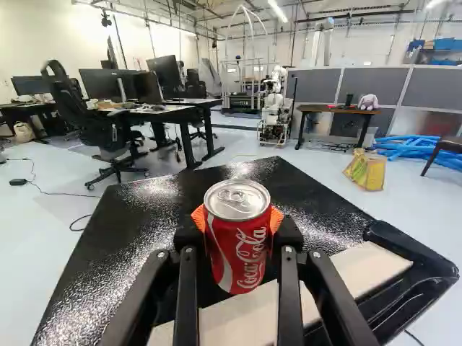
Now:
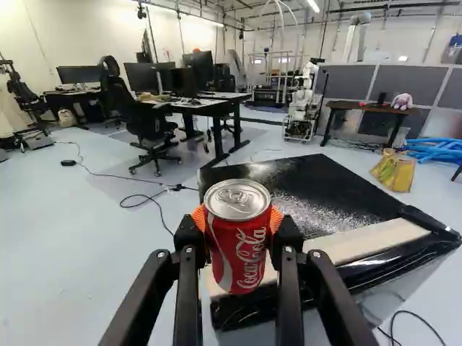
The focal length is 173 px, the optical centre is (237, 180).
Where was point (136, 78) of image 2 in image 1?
[95, 86]
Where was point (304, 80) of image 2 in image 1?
[273, 84]
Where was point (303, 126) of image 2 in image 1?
[277, 130]
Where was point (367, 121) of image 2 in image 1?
[337, 123]
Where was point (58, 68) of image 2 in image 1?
[12, 79]
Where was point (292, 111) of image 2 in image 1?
[265, 116]
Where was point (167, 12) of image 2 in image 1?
[135, 20]
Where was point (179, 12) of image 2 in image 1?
[148, 20]
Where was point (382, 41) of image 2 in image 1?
[347, 48]
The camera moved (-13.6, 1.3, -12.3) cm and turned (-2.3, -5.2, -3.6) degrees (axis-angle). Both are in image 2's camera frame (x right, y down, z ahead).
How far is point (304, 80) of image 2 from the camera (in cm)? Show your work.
In image 1: (273, 84)
Lens distortion: small
Corrected for the turn = (273, 84) rotated by (2.3, 5.2, 3.6) degrees = (297, 75)
Shift in x = 297 − 304 = -7 px, too small to triangulate
Estimated depth ≈ 250.2 cm
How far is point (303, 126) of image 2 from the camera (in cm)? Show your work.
In image 1: (277, 130)
Lens distortion: small
Corrected for the turn = (277, 130) rotated by (2.3, 5.2, 3.6) degrees = (298, 124)
Shift in x = 298 − 303 = -5 px, too small to triangulate
Estimated depth ≈ 284.5 cm
